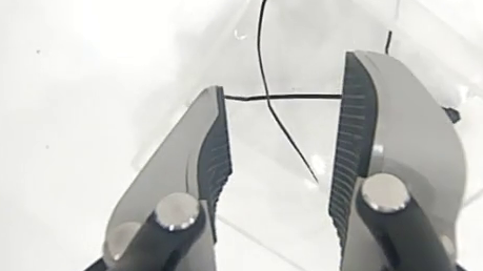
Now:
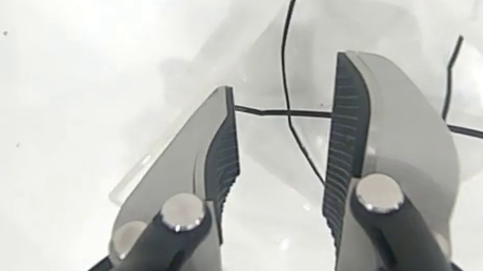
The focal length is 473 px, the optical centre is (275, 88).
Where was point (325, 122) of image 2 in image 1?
[303, 105]
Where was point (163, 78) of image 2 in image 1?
[162, 78]
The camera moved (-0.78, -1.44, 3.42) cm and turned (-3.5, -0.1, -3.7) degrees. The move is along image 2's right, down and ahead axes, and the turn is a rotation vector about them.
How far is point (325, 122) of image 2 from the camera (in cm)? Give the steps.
Match in image 1: (303, 105)
Lens distortion: small
Corrected for the turn = (303, 105) rotated by (3.5, 0.1, 3.7) degrees = (304, 78)
Disparity in y = 78 - 122 = -44 px
Pixels from centre = 78 - 88 = -10 px
Depth = (focal length * move down - pixels from centre * move ahead) / disparity = (473 * (-1.44) - (-10) * 3.42) / (-44) = (-681.12 - (-34.2)) / (-44) = -646.92 / (-44) = 14.7 cm
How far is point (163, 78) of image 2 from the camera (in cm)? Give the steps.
Match in image 1: (162, 78)
Lens distortion: small
Corrected for the turn = (162, 78) rotated by (3.5, 0.1, 3.7) degrees = (164, 42)
Disparity in y = 42 - 78 = -36 px
Pixels from centre = 42 - 88 = -46 px
Depth = (focal length * move down - pixels from centre * move ahead) / disparity = (473 * (-1.44) - (-46) * 3.42) / (-36) = (-681.12 - (-157.32)) / (-36) = -523.8 / (-36) = 14.5 cm
